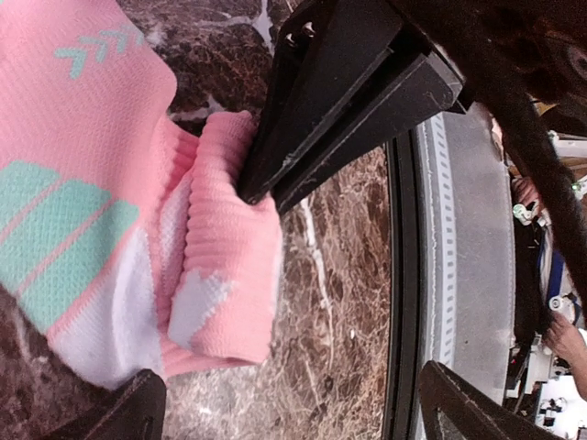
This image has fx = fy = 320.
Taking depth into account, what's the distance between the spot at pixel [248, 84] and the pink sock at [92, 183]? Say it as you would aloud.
Nine centimetres.
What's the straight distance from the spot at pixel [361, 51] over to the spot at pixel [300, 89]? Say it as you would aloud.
Two centimetres.
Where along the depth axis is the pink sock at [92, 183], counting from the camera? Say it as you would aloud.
Eight centimetres.
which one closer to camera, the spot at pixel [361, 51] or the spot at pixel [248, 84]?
The spot at pixel [361, 51].
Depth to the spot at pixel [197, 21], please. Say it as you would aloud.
Thirteen centimetres.
